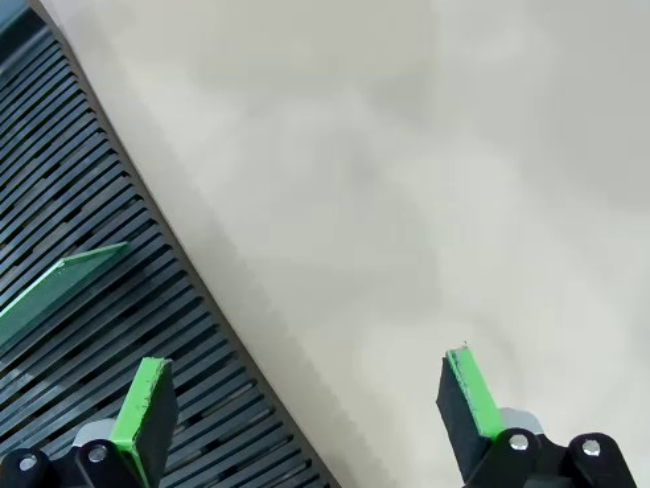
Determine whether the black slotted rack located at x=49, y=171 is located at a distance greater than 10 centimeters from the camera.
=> Yes.
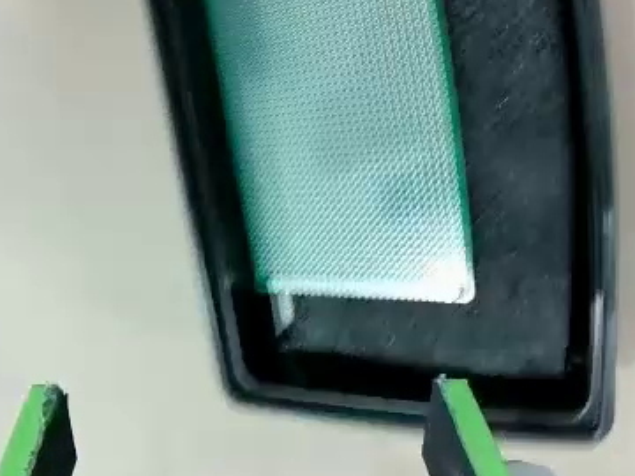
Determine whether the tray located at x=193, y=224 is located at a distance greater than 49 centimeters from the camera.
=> No.
